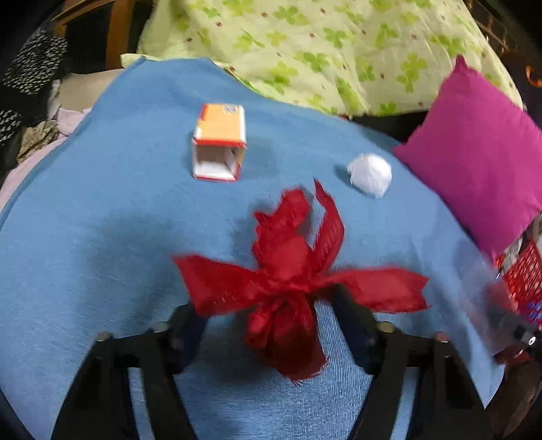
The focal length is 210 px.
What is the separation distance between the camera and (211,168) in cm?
20.0

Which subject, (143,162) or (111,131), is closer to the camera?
(143,162)

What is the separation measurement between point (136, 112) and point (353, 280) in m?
0.404

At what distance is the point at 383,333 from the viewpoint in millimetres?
69

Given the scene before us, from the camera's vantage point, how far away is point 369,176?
0.224 m

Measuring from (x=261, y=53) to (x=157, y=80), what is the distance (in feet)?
1.275

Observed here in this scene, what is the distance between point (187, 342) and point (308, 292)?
0.237 feet

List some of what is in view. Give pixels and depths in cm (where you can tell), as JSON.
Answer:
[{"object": "frayed red ribbon bow", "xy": [290, 271], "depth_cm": 12.5}, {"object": "crumpled white paper ball", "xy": [370, 173], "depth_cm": 22.1}, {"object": "blue terry blanket", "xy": [101, 243], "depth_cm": 12.7}, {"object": "pale green clover-print quilt", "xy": [305, 51]}, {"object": "magenta cushion", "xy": [474, 152]}]

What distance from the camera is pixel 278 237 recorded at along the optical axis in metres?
0.138

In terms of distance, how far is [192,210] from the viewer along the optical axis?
17.2cm

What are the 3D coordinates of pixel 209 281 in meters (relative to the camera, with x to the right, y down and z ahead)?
(-0.030, 0.024, 0.097)

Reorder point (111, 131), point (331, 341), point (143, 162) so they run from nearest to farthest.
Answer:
1. point (331, 341)
2. point (143, 162)
3. point (111, 131)

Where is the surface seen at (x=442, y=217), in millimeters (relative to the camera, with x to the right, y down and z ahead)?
(331, -29, 297)

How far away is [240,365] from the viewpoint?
0.349 feet

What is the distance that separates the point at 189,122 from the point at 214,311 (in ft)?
0.952

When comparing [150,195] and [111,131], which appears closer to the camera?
[150,195]

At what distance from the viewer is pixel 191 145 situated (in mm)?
235

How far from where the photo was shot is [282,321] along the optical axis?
0.108 metres
